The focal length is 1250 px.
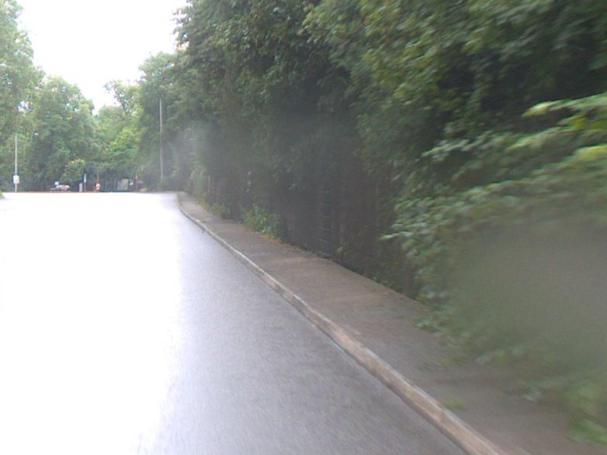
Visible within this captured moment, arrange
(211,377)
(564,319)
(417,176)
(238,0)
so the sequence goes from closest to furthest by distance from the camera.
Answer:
(564,319), (211,377), (417,176), (238,0)

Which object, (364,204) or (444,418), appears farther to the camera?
(364,204)

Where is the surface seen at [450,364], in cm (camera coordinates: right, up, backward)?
(102, -92, -901)

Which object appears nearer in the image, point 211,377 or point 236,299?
point 211,377

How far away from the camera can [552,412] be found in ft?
25.4

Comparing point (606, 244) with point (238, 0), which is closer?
point (606, 244)

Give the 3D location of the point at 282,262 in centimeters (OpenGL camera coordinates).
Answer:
(-37, -56, -2113)

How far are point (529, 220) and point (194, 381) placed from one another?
2817 mm

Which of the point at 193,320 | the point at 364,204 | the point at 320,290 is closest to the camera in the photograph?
the point at 193,320

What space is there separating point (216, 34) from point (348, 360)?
16.6 m

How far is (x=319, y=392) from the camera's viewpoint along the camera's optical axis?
30.5ft

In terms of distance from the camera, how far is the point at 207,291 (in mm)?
17418

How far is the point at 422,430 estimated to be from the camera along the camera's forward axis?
8148 mm

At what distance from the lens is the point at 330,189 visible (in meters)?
21.5

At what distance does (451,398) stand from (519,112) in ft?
12.2

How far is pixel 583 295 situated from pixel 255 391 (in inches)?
105

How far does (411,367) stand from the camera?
31.8 ft

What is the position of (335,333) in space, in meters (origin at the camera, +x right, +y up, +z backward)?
(0.31, -1.01, -12.62)

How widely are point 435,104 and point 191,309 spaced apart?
16.5 ft

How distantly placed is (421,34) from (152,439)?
3927 millimetres

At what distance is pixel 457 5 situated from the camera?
9964 millimetres

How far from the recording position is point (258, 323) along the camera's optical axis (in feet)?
44.3

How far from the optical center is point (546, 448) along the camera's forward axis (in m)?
6.89
